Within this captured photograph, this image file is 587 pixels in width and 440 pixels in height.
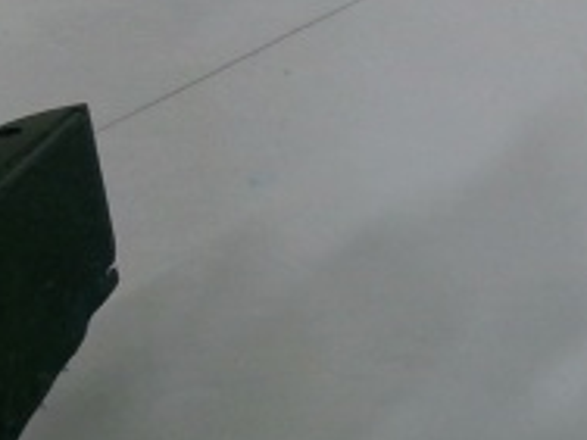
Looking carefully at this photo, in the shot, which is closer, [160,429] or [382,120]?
[160,429]

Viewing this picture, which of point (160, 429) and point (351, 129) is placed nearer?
point (160, 429)

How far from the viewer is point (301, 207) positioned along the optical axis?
131 mm

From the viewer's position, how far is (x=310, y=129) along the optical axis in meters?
0.14

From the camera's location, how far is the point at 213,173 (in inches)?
5.24

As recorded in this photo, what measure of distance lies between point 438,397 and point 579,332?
3.1 cm

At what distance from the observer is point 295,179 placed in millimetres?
133

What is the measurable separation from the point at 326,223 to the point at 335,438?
0.128ft

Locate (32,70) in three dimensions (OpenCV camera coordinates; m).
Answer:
(-0.049, -0.029, 0.138)

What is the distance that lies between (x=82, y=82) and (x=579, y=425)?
115mm

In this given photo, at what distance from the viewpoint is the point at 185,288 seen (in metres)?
0.12

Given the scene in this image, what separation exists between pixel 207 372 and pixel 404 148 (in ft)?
0.19

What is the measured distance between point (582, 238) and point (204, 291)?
75 mm

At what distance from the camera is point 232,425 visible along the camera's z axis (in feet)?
0.39

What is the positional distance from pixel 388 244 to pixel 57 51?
2.96 inches

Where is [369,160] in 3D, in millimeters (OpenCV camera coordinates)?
(16, -12, 136)

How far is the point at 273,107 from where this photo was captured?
13.8cm

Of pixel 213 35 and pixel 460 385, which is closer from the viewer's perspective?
pixel 460 385

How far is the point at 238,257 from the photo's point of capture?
0.13 metres

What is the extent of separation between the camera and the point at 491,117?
0.460 ft

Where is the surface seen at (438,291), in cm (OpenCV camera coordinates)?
(2.8, 1.4, 12.7)
